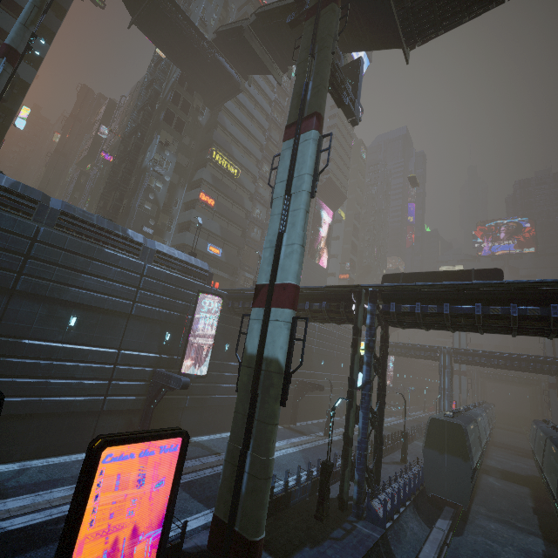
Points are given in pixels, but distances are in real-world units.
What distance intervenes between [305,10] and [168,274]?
21103 millimetres

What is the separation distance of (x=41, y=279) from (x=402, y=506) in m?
24.1

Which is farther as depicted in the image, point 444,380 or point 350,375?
point 444,380

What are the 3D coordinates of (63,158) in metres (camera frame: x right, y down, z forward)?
(-44.50, -24.90, 57.53)

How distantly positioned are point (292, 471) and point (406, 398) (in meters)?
62.6

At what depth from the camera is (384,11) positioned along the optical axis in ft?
59.7

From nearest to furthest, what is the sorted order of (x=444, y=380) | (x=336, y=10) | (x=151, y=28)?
(x=336, y=10) < (x=151, y=28) < (x=444, y=380)

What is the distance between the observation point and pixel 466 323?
14.2 meters

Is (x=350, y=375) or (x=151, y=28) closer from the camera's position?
(x=350, y=375)

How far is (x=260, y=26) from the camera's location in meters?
25.2

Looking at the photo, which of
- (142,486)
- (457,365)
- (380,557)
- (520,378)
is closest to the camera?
(380,557)

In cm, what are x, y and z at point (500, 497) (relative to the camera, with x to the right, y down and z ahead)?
(1838, 1816, 2320)

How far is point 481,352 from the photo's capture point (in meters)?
39.2

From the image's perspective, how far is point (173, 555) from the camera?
9234 millimetres

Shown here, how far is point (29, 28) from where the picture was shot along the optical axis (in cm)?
1725

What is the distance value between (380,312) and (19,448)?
2114 centimetres

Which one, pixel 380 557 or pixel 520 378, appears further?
pixel 520 378

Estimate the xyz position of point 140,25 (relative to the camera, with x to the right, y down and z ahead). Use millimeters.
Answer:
(-14635, -26823, 29547)

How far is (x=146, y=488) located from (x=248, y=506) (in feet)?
23.5

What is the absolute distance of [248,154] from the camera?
42.6 m

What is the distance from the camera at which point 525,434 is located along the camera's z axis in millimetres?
63594

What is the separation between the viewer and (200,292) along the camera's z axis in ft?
73.6

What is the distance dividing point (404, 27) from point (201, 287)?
2251 cm
